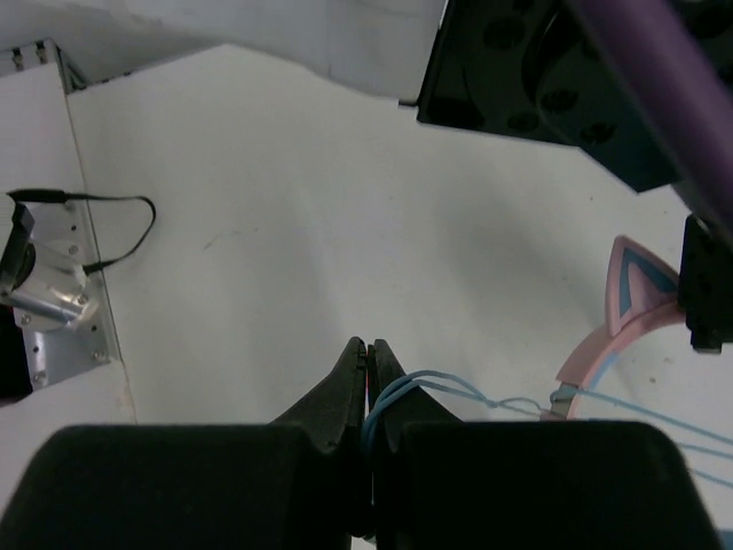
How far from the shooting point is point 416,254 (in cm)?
48.1

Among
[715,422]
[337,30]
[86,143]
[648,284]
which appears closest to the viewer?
[337,30]

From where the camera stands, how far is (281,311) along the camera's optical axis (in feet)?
1.538

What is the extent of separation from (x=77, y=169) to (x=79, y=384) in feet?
0.812

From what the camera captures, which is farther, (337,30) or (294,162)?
(294,162)

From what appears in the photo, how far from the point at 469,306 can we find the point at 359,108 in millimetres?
267

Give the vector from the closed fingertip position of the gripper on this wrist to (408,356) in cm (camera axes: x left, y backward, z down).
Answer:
(-4.4, -30.3, 5.5)

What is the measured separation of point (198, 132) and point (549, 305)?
440 millimetres

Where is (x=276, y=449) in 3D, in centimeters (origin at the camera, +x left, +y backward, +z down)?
(0.7, -3.4, 1.3)

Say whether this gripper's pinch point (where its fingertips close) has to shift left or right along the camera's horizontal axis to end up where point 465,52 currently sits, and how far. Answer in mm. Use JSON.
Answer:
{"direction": "right", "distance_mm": 20}

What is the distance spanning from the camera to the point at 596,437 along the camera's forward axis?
1.32 inches

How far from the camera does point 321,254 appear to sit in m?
0.485

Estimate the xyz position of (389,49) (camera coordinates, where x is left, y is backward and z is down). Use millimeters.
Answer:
(-4, -82, -42)

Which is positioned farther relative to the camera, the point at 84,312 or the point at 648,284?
the point at 84,312

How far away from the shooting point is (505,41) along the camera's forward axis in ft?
0.253

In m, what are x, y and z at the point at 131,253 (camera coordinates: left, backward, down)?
(0.256, -0.492, -0.027)

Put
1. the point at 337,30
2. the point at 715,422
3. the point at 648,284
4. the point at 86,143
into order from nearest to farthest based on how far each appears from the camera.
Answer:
1. the point at 337,30
2. the point at 648,284
3. the point at 715,422
4. the point at 86,143

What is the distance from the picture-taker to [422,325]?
0.460 meters

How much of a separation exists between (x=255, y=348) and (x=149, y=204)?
8.20 inches

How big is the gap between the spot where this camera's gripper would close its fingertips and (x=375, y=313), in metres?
0.317

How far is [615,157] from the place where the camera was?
3.75 inches

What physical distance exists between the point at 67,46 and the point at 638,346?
0.789 meters

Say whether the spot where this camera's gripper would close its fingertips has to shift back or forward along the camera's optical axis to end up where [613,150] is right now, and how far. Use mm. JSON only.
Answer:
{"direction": "back", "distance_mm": 55}

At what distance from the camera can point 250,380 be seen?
0.450m

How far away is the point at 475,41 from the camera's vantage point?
0.078 m

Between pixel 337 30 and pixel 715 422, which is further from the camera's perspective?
pixel 715 422

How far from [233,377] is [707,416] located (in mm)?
463
